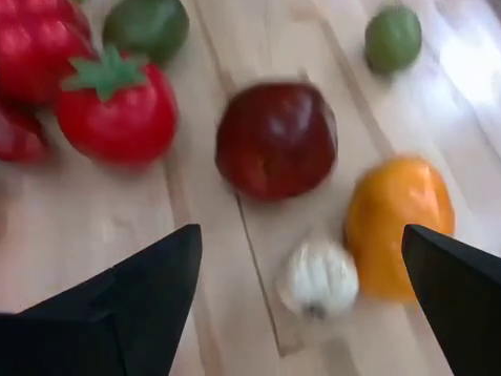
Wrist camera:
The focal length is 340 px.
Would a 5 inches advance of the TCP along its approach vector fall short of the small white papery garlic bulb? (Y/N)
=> N
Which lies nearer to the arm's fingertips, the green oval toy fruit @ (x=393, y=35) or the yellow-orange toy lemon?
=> the yellow-orange toy lemon
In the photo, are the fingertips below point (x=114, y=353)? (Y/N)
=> N
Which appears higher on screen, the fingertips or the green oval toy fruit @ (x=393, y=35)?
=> the green oval toy fruit @ (x=393, y=35)
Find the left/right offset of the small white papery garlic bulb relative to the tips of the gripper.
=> right: 0.4 inches
